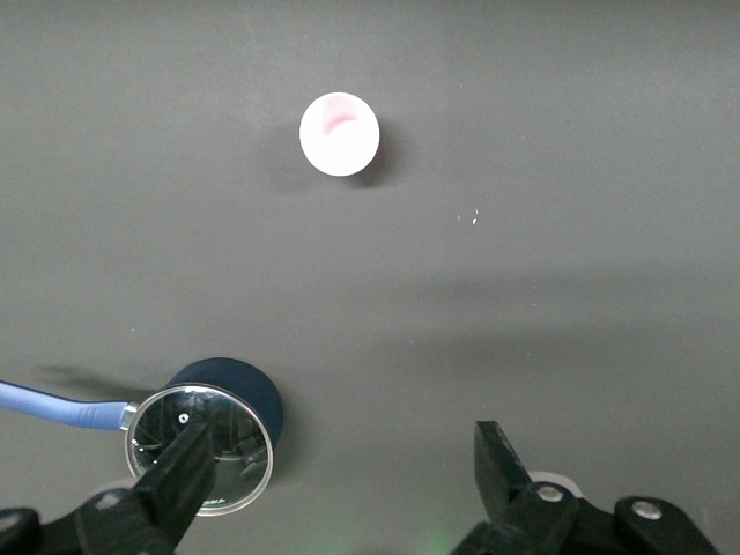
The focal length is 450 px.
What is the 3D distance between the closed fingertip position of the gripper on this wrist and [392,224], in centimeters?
38.5

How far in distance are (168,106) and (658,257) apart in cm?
59.1

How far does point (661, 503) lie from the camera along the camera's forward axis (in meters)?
0.098

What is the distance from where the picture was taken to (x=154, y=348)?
57.4 cm

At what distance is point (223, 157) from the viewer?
20.12 inches

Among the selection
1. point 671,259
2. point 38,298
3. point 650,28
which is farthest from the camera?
point 38,298

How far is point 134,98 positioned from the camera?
498mm

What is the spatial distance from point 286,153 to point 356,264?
0.495ft

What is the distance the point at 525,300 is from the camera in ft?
1.780

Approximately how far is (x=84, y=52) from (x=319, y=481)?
0.595 metres

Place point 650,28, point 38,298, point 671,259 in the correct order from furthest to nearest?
point 38,298, point 671,259, point 650,28

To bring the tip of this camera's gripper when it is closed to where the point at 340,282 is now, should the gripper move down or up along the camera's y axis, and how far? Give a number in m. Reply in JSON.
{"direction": "up", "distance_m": 0.062}

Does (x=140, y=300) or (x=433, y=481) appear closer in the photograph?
(x=140, y=300)

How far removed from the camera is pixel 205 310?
558mm

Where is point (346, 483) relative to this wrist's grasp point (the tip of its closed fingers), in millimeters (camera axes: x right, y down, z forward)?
(-28, 216, 453)

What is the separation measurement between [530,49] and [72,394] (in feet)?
2.318

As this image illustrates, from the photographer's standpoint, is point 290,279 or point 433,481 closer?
point 290,279

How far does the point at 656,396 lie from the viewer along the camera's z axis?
0.569 meters

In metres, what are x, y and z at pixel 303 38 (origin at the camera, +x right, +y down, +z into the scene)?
(-0.075, -0.261, 0.477)

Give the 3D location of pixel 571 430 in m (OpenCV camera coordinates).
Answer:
(0.260, 0.195, 0.585)

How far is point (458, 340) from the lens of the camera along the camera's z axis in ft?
1.832

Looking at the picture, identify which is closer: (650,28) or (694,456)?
(650,28)

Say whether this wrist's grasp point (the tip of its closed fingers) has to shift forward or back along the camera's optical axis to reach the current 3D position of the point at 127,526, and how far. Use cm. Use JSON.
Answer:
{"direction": "back", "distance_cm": 7.1}

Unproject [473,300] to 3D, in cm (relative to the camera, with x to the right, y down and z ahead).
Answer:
(12.1, 2.1, 54.5)

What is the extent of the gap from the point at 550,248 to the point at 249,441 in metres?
0.427

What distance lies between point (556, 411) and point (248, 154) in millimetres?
498

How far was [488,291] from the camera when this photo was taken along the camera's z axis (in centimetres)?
54.2
